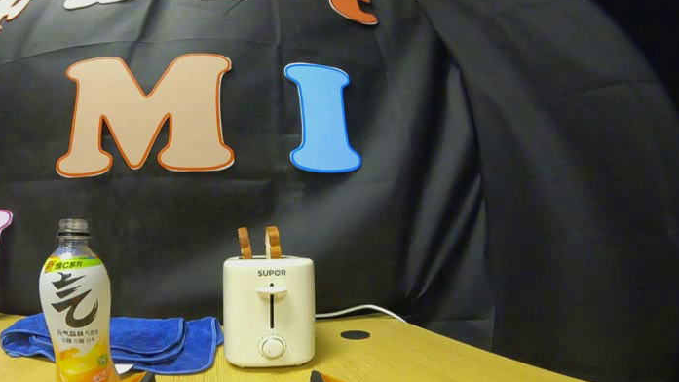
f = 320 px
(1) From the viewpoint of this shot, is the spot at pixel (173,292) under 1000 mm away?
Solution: Yes.
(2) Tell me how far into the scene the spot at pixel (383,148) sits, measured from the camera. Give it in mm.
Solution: 824 mm.
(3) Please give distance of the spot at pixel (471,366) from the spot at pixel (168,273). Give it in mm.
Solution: 630 mm.
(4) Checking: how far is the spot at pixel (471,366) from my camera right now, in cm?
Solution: 37.0 cm.
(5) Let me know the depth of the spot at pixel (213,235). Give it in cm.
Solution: 63.7 cm.
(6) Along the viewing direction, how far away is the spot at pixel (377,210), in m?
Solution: 0.774 m.
